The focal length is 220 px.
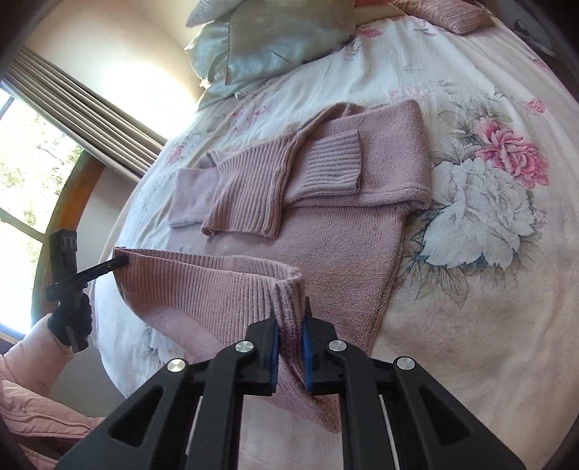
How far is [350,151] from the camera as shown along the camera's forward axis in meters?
0.246

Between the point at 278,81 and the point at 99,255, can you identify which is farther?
the point at 99,255

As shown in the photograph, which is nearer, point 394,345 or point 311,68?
point 394,345

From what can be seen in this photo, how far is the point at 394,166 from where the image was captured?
21.6 cm

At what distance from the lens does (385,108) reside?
0.737ft

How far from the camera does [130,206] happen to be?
2.195ft

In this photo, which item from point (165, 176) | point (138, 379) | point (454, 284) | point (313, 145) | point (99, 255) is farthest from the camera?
point (99, 255)

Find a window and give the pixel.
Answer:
(33, 174)

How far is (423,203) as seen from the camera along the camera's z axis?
19.1 cm

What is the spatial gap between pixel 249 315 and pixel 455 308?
0.573 ft

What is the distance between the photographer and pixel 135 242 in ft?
1.695

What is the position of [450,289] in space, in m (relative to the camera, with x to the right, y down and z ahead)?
(0.144, 0.039, 0.158)

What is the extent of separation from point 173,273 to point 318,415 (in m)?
0.177

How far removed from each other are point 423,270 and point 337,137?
7.50 inches

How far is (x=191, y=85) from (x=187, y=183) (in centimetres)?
161.4

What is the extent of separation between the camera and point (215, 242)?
0.342 m

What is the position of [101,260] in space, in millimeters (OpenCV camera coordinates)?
(-731, 56, 627)

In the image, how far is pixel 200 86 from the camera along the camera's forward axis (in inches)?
54.45
